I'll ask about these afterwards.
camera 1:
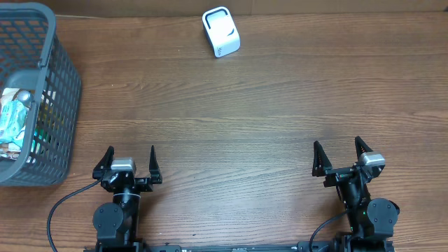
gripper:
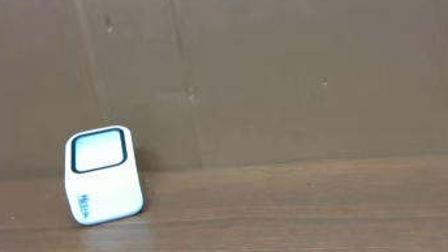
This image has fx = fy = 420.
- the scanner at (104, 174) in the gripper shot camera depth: 20.8in
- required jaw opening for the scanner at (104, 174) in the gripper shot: 3.6in
